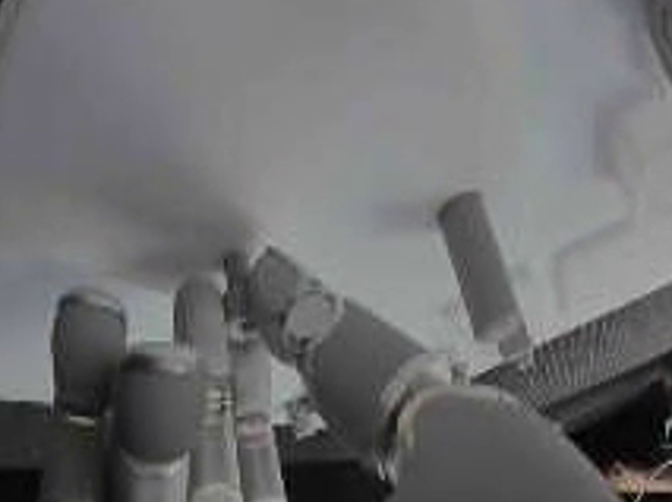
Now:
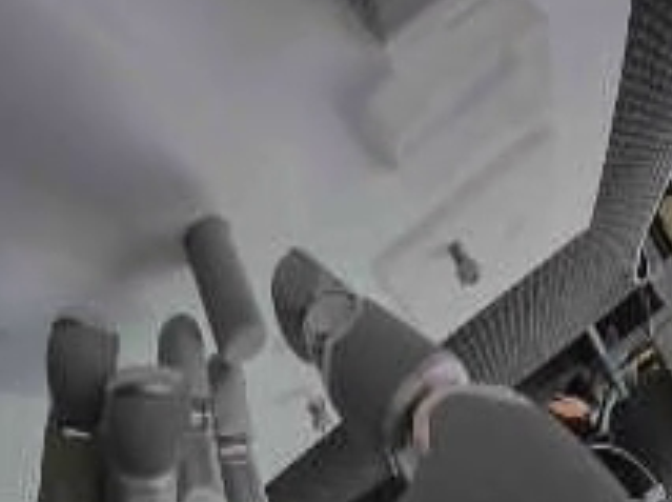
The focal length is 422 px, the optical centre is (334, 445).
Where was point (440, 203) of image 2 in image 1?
[632, 216]
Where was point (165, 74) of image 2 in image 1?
[481, 40]
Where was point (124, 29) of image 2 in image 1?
out of view
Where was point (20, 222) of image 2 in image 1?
[285, 138]
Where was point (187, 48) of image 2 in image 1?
[509, 24]
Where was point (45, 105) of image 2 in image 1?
[362, 27]
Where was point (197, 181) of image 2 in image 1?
[461, 147]
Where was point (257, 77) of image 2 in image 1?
[550, 71]
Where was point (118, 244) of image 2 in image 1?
[367, 186]
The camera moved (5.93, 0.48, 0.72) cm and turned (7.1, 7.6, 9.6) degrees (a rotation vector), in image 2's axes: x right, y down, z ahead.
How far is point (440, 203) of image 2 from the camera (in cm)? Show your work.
Match in image 1: (632, 216)
Lens distortion: too large to triangulate
Depth by eye: about 19.7 cm
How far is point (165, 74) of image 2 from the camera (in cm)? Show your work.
Match in image 1: (481, 40)
Lens distortion: too large to triangulate
Depth by eye: about 9.4 cm
